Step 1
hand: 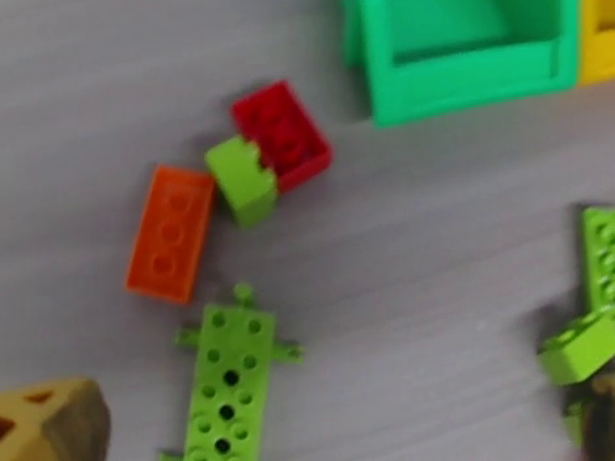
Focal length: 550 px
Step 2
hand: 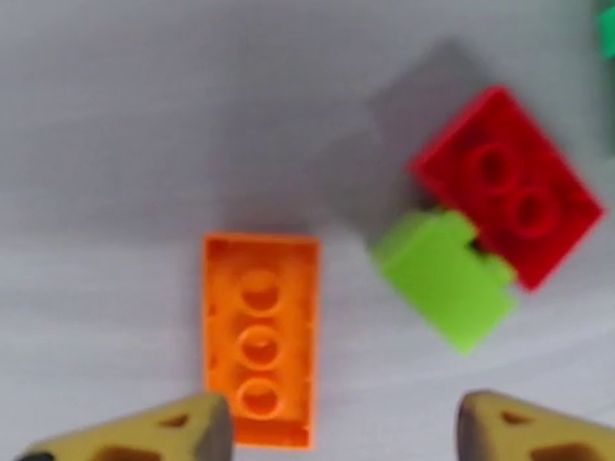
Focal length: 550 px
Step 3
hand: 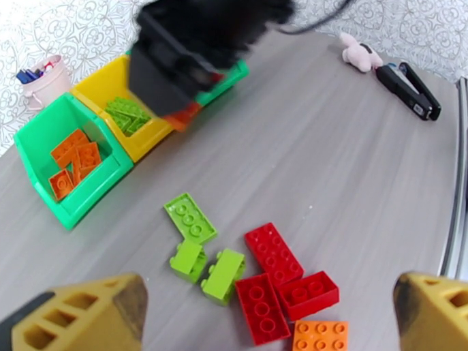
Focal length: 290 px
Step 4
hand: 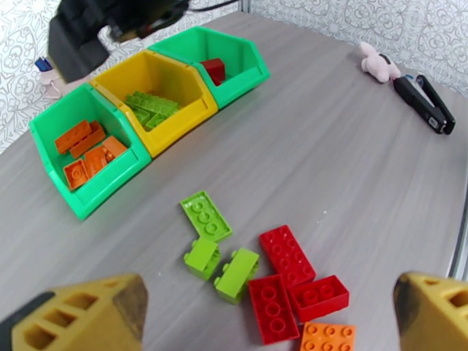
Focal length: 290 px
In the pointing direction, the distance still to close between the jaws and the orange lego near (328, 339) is 5.1 centimetres.
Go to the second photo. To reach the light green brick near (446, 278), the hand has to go right.
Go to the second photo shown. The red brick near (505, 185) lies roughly 7.6 centimetres from the fingertips.
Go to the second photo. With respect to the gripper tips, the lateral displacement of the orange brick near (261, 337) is 2.3 centimetres left.
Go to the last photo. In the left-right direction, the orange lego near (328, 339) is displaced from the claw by 5.4 centimetres right.
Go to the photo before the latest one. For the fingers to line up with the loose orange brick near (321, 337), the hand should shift 4.7 centimetres right.
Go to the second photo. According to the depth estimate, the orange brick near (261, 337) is 14.7 centimetres from the camera.
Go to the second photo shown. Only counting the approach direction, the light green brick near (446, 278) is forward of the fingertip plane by 4.1 centimetres.
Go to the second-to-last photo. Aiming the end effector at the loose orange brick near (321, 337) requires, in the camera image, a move down.
